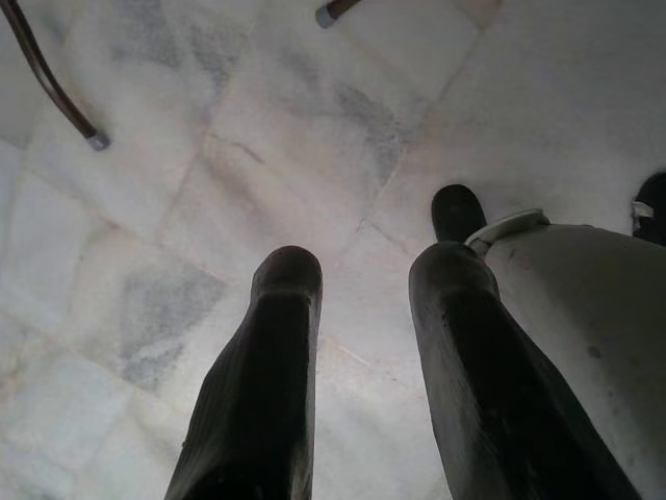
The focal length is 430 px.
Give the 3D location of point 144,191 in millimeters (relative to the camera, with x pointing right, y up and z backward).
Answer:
(-299, 90, -657)

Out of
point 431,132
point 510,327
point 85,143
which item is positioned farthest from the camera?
point 85,143

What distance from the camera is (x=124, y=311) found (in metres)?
0.696

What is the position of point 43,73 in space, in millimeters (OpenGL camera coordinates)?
(-386, 231, -555)

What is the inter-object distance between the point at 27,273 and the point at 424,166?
2.219 feet

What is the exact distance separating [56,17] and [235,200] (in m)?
0.389

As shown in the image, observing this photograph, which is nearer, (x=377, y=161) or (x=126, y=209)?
(x=377, y=161)

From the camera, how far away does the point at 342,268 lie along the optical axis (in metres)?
0.625

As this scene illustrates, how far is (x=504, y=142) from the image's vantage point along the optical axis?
1.889 feet

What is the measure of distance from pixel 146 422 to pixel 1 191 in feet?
1.494

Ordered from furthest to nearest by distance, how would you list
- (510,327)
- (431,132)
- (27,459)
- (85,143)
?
(27,459) → (85,143) → (431,132) → (510,327)

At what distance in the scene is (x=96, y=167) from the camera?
66.2 centimetres

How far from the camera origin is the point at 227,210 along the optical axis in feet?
2.096

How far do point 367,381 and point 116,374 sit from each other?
428 millimetres

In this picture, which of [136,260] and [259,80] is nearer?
[259,80]

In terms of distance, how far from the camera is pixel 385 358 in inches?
25.23

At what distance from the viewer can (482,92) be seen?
569 millimetres

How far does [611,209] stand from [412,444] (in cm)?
44.4

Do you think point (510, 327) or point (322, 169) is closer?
point (510, 327)

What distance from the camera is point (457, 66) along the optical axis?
1.864ft

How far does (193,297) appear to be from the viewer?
671 mm

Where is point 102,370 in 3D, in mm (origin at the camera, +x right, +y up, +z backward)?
(-399, -207, -720)

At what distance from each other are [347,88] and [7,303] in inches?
26.80
